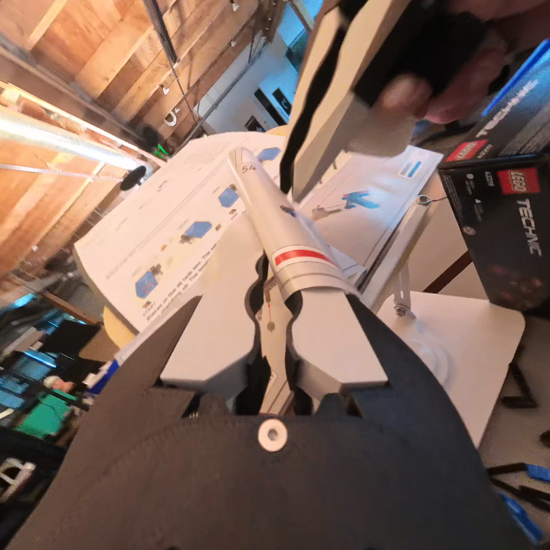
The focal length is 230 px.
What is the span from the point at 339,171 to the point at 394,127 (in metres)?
0.123

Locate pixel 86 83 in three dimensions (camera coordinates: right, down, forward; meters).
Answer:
(-2.625, -2.669, 3.211)

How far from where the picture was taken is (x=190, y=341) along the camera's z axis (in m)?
0.075

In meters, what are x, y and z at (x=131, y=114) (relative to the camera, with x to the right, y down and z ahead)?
(-2.753, -3.065, 4.413)

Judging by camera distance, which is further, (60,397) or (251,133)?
(60,397)

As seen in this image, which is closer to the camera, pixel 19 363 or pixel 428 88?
pixel 428 88

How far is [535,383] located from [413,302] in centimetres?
15.2

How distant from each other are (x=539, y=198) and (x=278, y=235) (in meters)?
0.180

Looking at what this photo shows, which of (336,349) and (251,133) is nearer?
(336,349)

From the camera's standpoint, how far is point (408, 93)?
0.373ft

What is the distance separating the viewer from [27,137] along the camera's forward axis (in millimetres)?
2207

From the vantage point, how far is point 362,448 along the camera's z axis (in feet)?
0.155

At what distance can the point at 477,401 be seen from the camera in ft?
0.748

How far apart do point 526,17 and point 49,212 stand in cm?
657.2

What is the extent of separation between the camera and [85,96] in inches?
128.11

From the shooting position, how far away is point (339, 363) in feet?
0.224

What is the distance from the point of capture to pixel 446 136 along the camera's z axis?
2.106 metres

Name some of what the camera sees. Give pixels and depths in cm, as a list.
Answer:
- black box [506, 226]: 18.5 cm
